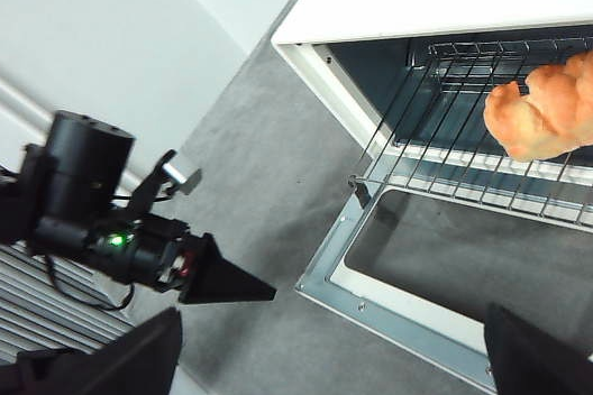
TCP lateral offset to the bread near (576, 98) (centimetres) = right: 14.8
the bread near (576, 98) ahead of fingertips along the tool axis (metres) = 0.206
